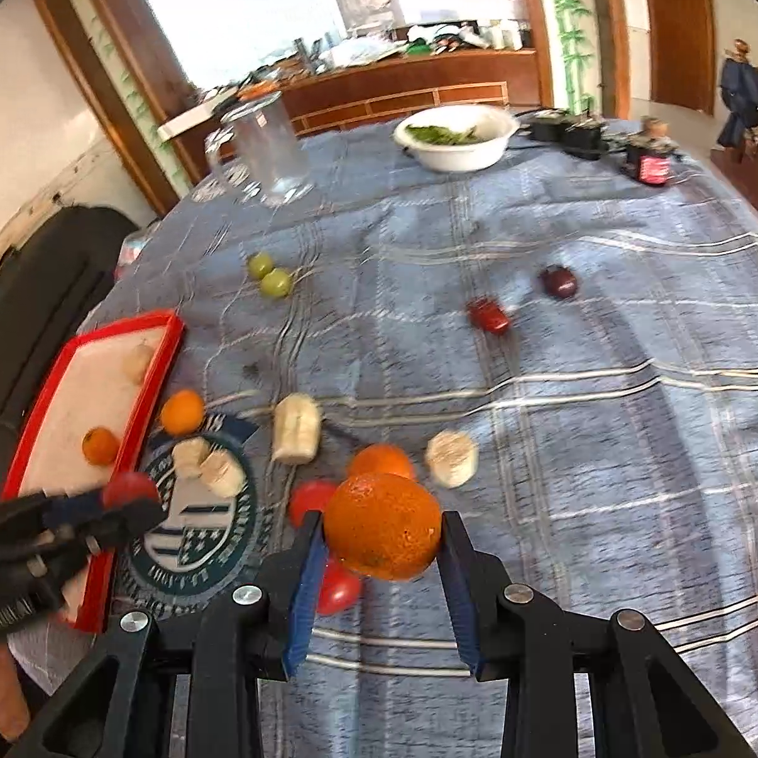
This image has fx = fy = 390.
Question: Moving straight at a fixed speed, which of the orange fruit at pixel (381, 521) or the small red tomato at pixel (311, 495) would take the camera more seconds to touch?
Answer: the small red tomato

Question: A rangefinder aimed at the small red tomato at pixel (311, 495) accidentally measured the orange fruit at pixel (381, 521) instead. Is the resulting reading for the small red tomato at pixel (311, 495) too low or too high?
Answer: too low

